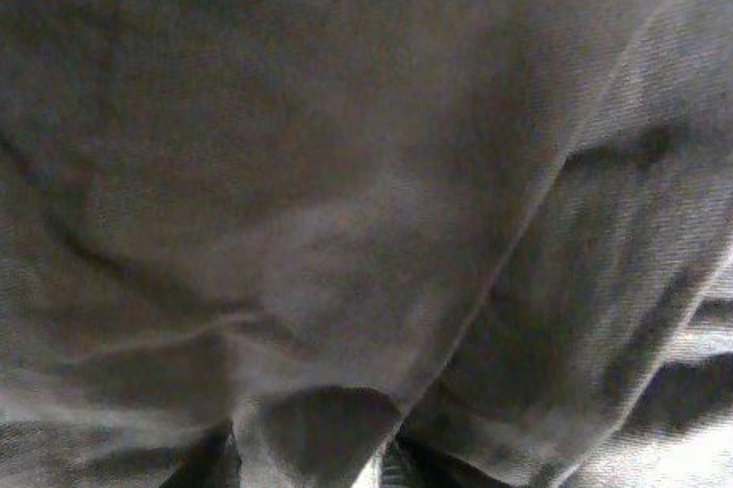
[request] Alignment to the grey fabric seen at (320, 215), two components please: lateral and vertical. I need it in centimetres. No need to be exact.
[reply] right by 0 / up by 4
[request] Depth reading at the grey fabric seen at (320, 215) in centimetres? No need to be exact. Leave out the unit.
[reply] 8
